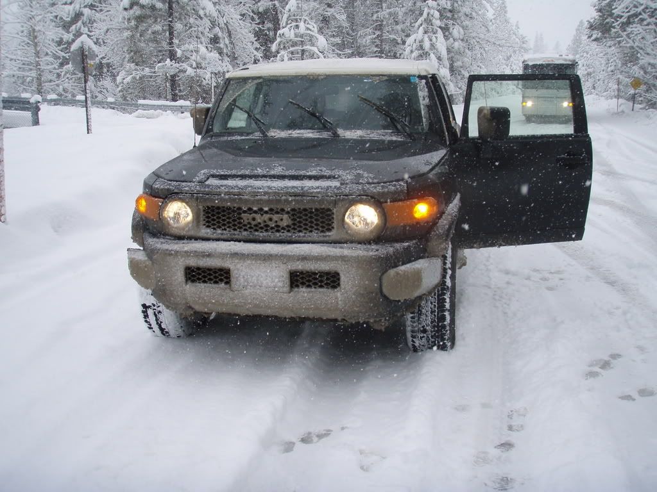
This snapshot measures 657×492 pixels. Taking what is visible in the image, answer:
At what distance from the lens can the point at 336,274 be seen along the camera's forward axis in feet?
10.1

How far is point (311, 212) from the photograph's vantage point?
10.2 feet

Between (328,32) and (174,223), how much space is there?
107 feet

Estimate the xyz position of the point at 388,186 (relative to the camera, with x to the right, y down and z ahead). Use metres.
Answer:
(0.32, -0.31, 3.07)

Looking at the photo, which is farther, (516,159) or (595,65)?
(595,65)

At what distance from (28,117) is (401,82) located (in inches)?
736

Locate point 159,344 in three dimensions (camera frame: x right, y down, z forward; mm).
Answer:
(-1143, 670, 3924)

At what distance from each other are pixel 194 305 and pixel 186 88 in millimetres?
28797

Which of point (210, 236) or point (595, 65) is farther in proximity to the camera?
point (595, 65)

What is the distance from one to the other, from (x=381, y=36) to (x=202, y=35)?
1238 centimetres

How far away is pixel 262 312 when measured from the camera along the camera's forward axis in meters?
3.17

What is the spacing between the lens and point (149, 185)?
11.2ft

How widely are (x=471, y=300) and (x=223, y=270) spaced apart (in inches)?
90.6

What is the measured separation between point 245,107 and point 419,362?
2240 millimetres

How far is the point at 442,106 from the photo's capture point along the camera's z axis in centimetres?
433

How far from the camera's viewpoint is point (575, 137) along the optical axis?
4219 mm

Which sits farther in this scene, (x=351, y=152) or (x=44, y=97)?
(x=44, y=97)

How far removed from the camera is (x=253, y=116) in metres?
4.14

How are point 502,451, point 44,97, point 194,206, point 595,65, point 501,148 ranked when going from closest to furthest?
point 502,451 → point 194,206 → point 501,148 → point 44,97 → point 595,65

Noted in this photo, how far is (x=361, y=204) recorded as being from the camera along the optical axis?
3.05m

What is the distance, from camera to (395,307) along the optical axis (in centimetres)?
315

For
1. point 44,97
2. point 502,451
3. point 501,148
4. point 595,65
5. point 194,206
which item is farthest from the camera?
point 595,65

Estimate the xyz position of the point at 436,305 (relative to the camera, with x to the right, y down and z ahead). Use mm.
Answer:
(651, 357, 3492)
